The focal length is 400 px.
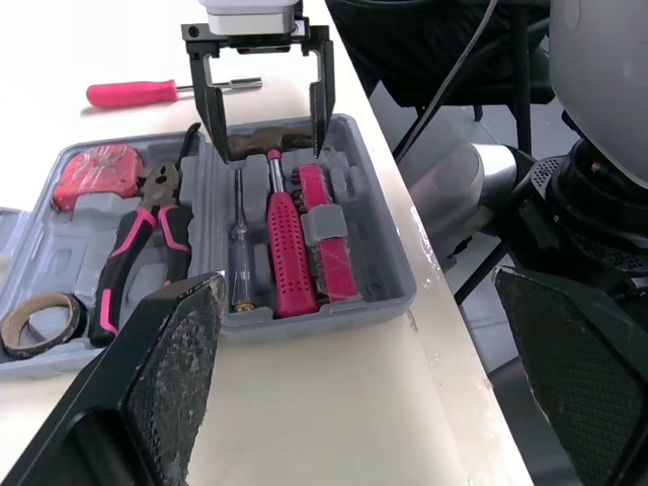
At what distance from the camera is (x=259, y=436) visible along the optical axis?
0.632 ft

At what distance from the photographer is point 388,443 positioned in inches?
7.57

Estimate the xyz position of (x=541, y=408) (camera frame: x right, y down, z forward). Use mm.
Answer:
(46, 35, 86)

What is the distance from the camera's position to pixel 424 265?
0.844 ft

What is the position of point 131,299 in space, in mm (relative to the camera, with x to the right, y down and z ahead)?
(-117, 32, 236)

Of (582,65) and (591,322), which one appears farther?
(582,65)

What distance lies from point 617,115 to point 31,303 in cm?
32.8

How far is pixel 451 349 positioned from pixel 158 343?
0.19 meters

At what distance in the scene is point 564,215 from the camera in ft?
0.97

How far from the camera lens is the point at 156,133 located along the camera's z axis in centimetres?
35.4

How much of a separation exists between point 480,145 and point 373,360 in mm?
294

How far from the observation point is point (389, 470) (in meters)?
0.19

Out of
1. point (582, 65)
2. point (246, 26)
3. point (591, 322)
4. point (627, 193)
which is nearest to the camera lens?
point (591, 322)

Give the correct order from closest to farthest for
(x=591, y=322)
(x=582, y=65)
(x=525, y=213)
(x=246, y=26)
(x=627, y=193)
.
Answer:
(x=591, y=322)
(x=246, y=26)
(x=582, y=65)
(x=627, y=193)
(x=525, y=213)

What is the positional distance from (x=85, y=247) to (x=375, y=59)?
80.9 centimetres

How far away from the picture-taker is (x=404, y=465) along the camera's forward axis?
187 mm

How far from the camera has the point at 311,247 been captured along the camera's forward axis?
0.26m

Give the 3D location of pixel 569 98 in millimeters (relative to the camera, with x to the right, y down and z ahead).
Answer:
(136, -83, 223)

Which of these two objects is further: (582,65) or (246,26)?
(582,65)

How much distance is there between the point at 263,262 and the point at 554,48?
214mm

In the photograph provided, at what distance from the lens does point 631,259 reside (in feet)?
0.90

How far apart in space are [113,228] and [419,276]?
20.6 centimetres

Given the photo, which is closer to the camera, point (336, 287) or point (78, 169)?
point (336, 287)
